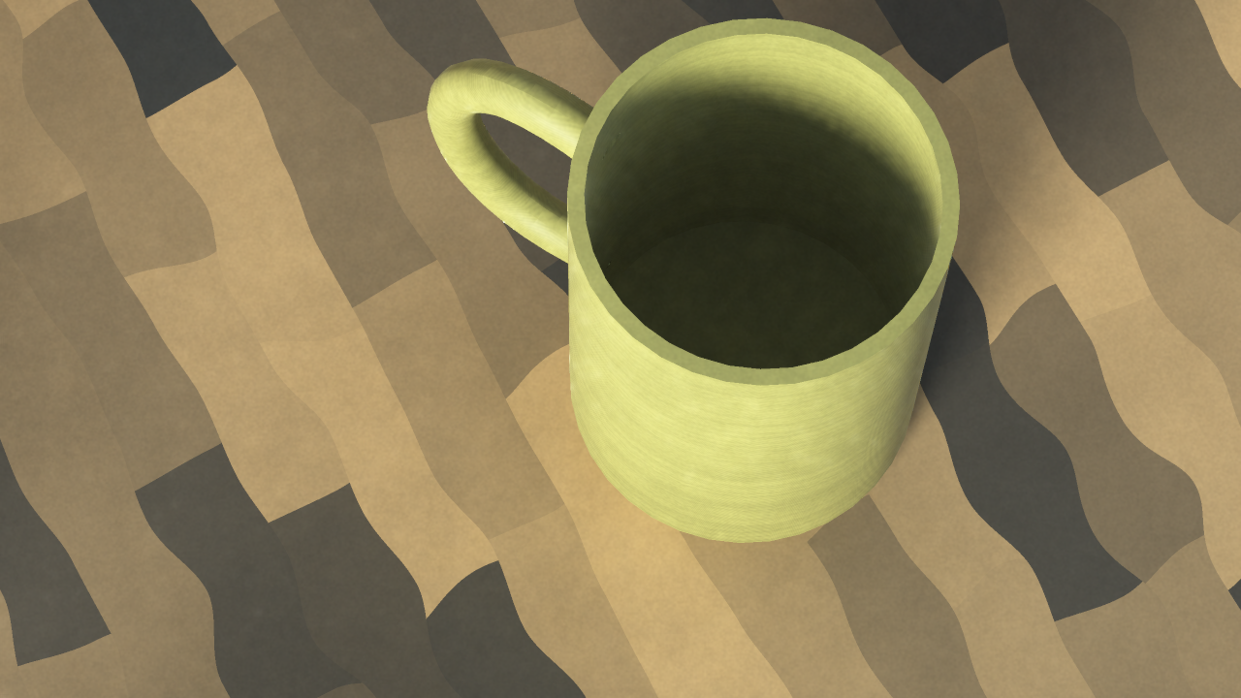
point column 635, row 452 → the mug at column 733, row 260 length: 62 mm.
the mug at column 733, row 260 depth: 792 mm.
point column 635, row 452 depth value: 747 mm.
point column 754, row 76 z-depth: 723 mm.
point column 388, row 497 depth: 780 mm.
